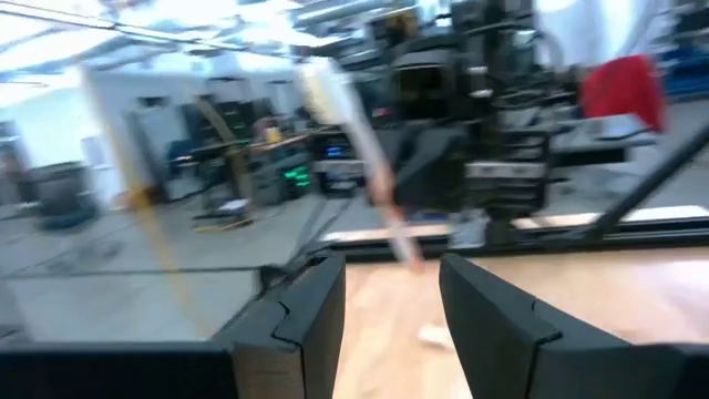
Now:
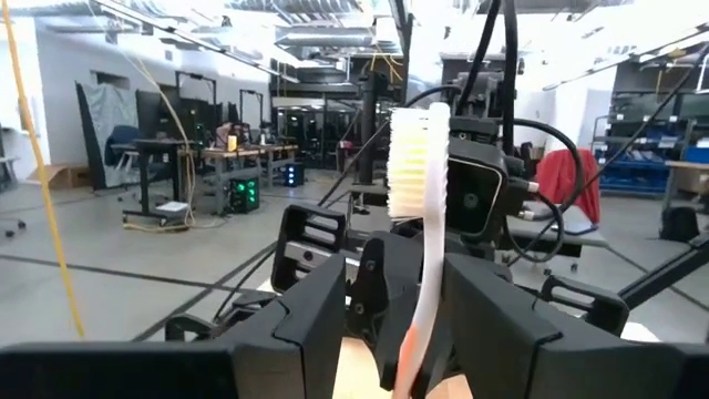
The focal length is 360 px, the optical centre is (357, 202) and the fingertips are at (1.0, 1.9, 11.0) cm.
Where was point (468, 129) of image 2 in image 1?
[433, 44]
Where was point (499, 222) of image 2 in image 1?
[468, 108]
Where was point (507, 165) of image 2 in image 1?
[456, 61]
